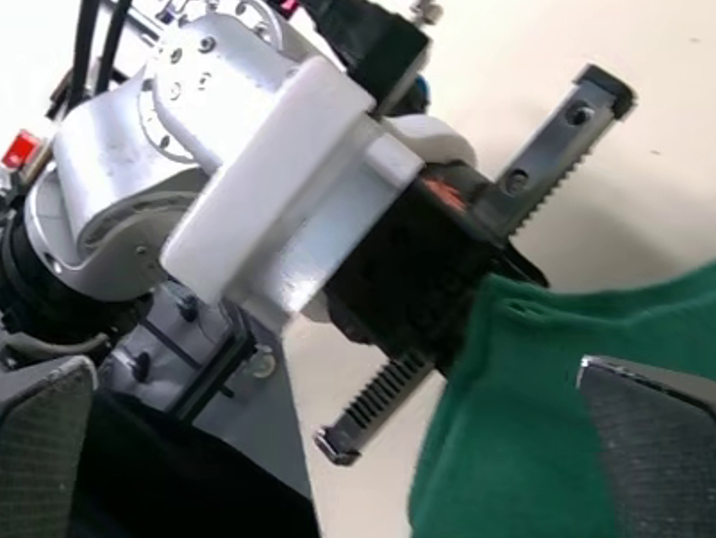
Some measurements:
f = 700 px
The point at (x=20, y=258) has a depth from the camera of 25.2cm.
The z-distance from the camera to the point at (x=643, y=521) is 9.0cm.
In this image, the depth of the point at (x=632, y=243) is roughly 26.2cm.
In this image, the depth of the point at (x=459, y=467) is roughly 16.9cm.
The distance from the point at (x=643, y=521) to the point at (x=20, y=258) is 23.3cm.
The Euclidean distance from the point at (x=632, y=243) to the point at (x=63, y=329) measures 22.0cm.
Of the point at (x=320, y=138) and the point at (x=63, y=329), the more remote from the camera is the point at (x=63, y=329).
